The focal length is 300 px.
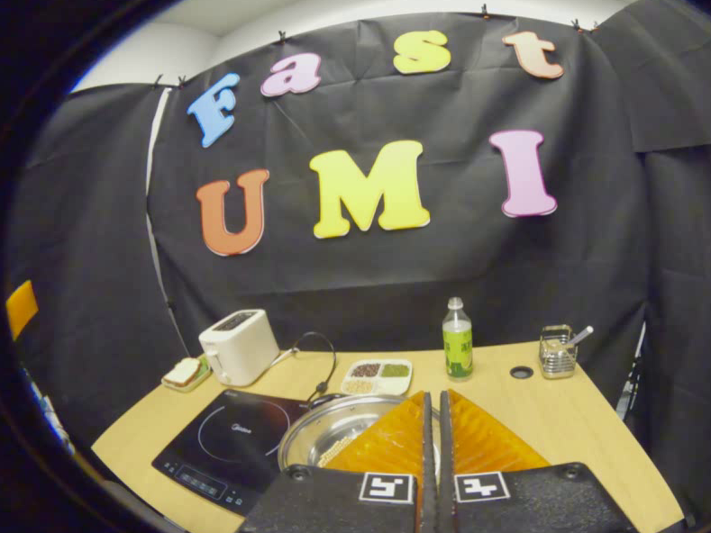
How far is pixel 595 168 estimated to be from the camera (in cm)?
60.0

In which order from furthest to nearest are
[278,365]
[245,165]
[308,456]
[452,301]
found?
[245,165] → [278,365] → [452,301] → [308,456]

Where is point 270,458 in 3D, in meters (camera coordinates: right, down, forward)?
(-0.166, 0.341, 0.356)

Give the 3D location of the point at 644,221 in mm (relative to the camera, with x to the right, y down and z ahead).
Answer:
(881, -188, 547)

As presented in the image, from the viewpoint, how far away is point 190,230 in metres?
0.956

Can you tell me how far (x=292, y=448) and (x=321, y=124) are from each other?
38.64 inches

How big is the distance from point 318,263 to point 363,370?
15.88 inches

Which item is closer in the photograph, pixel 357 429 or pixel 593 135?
pixel 357 429

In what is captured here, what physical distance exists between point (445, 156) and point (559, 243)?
0.456 m

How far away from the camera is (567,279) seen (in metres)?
0.700

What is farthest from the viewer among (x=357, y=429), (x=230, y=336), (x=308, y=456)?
(x=230, y=336)

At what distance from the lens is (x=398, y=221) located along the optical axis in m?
0.834

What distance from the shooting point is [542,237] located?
2.329 feet

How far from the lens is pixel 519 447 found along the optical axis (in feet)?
0.236

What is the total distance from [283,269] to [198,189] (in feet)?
1.592

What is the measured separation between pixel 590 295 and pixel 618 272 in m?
0.136

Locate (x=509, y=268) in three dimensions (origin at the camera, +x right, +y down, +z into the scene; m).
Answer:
(0.448, 0.004, 0.756)

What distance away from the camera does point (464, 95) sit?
708mm

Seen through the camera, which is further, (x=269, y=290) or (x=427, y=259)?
(x=269, y=290)

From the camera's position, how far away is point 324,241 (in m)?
0.895

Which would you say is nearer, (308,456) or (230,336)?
(308,456)

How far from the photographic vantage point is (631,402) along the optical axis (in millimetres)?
587

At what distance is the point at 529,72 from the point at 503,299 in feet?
2.891
